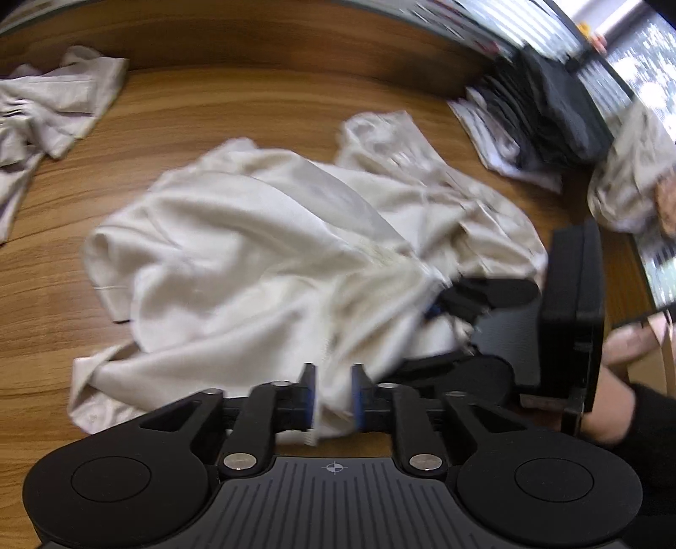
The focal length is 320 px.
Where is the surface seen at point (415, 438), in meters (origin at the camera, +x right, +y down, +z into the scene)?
(0.019, 0.034, 0.067)

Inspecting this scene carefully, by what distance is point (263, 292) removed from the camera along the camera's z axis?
0.240m

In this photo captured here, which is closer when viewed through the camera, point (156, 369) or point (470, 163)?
point (156, 369)

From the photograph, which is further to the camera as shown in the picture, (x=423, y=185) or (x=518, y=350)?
(x=423, y=185)

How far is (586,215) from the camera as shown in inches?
21.04

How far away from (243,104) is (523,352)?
1.307 ft

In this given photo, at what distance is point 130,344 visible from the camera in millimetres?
208

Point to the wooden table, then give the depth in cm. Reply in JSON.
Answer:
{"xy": [254, 106], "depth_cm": 34.4}

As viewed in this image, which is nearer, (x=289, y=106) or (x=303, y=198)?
(x=303, y=198)

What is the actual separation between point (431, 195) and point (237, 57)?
1.142 feet

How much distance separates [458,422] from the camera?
0.074 metres

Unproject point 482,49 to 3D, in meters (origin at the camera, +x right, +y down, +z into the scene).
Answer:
(0.285, -0.469, 0.422)

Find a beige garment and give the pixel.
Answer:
[630,169]

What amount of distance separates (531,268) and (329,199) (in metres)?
0.270

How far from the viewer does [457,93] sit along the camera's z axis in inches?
21.02

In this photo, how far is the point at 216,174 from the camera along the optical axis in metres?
0.243

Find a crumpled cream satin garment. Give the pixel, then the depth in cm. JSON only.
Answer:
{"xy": [254, 254], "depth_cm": 24.5}

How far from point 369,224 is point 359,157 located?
0.337 ft

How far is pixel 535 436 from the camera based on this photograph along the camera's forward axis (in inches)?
2.39

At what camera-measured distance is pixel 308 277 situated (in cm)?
25.1
